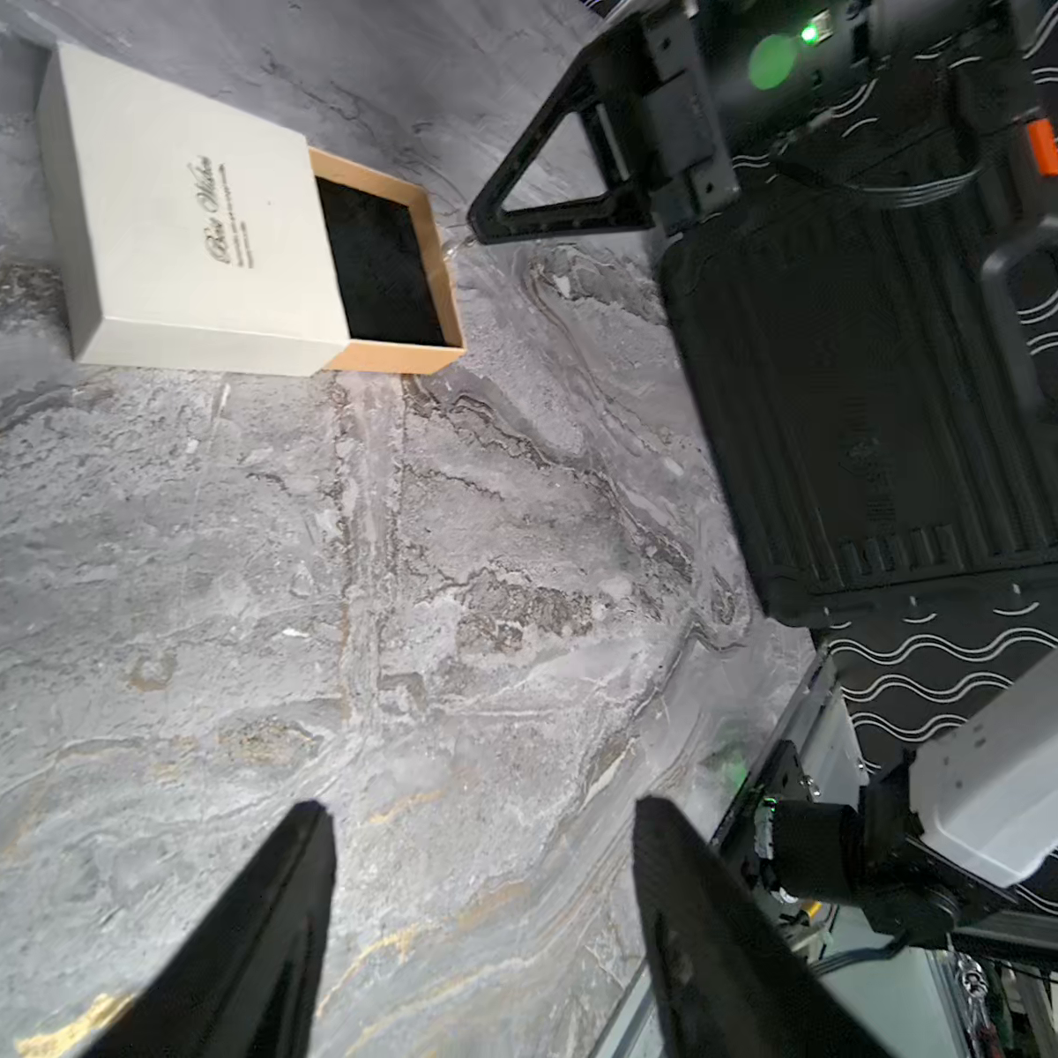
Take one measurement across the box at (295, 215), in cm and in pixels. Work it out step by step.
Physical span ~ 17.2 cm
Edge pixels: (51, 201), (434, 223)
Span in pixels = sqrt((434 - 51)**2 + (223 - 201)**2) = 384 px
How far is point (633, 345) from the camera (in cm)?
52.5
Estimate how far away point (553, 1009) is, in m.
0.290
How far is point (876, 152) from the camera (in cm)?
45.1
